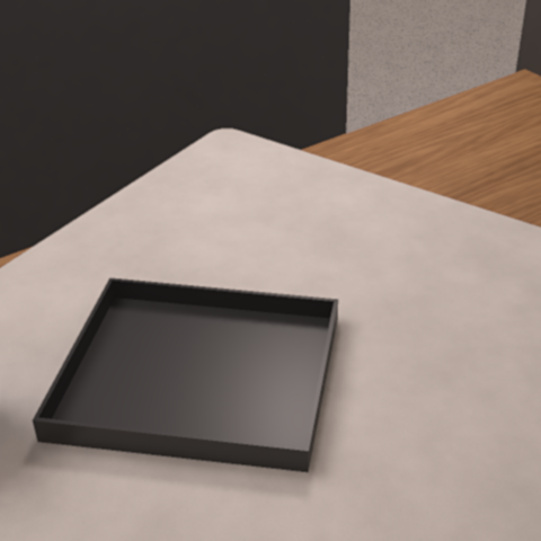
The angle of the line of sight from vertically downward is 53 deg.
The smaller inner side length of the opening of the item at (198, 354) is 130 mm.
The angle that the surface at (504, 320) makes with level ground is 0 deg.
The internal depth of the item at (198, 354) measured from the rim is 15 mm.
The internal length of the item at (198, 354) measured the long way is 153 mm.
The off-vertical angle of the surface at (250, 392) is 90 deg.
